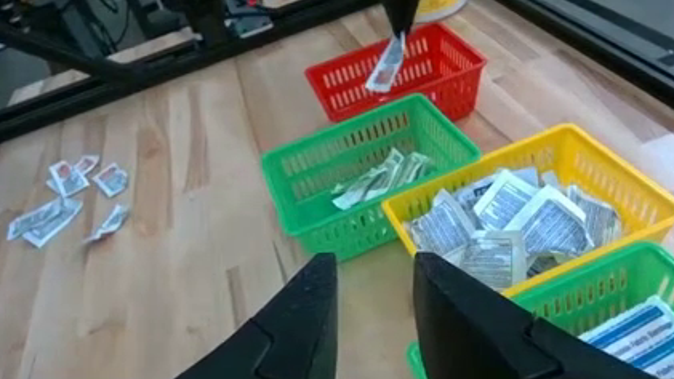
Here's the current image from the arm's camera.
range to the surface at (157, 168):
56.4 cm
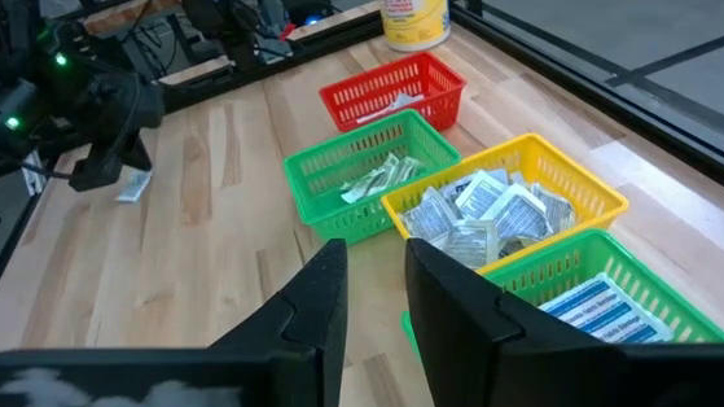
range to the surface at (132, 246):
47.2 cm
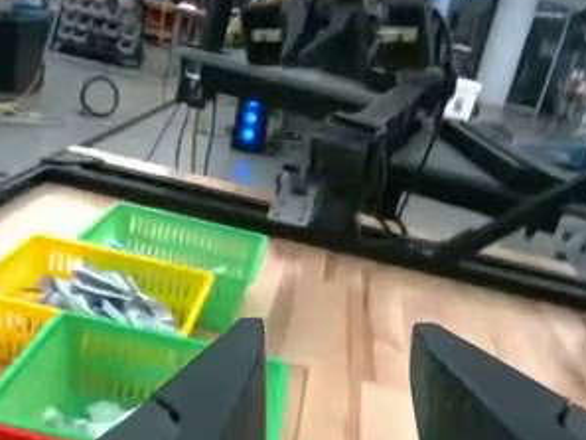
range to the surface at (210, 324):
59.9 cm
